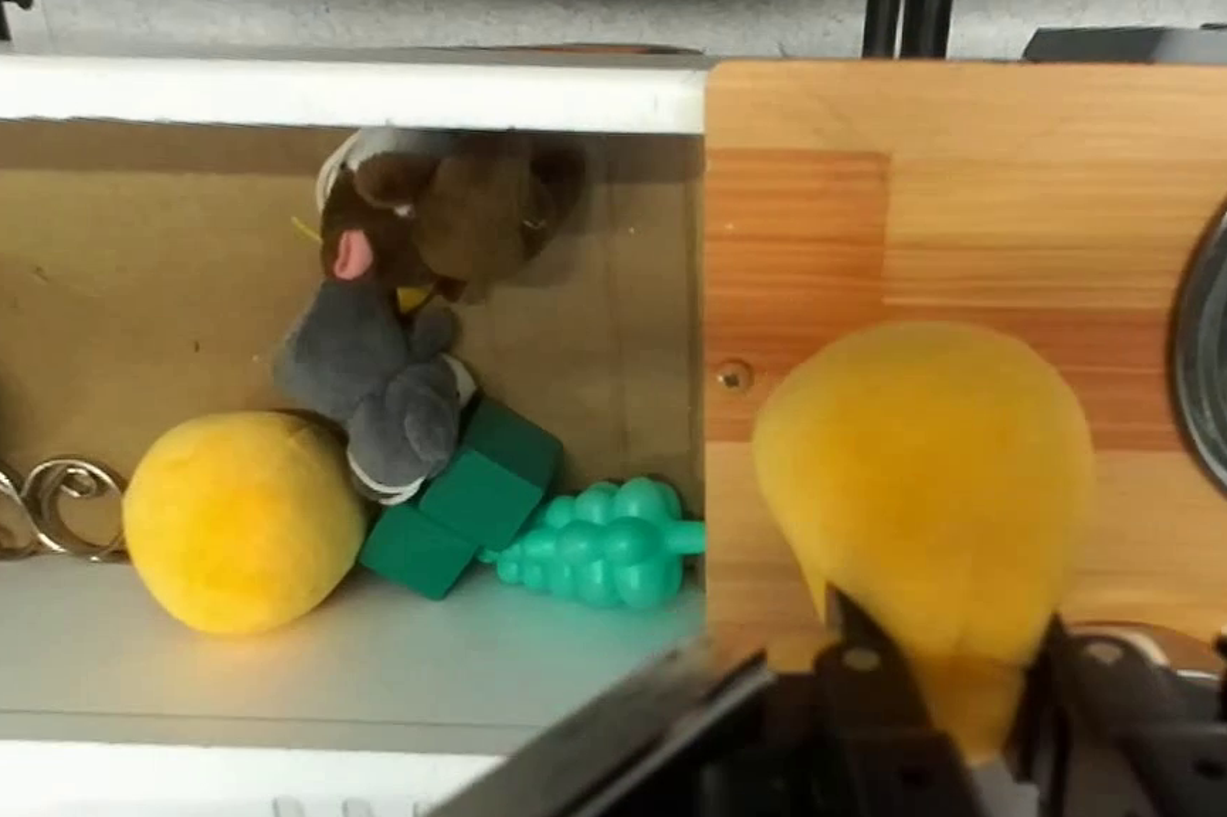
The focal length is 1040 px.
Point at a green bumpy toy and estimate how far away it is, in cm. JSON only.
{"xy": [606, 548], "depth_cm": 31.6}
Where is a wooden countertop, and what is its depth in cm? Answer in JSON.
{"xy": [1023, 213], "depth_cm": 20.5}
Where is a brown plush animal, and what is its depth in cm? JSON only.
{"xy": [470, 213], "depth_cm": 27.3}
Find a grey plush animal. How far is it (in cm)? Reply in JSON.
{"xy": [358, 353], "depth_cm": 30.1}
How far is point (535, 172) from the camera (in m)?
0.28
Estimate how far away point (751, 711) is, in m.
0.12
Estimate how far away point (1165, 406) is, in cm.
21.9
